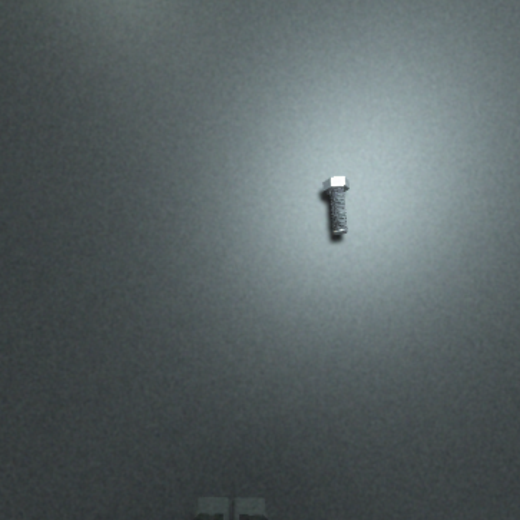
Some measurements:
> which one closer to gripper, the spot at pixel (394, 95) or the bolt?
the bolt
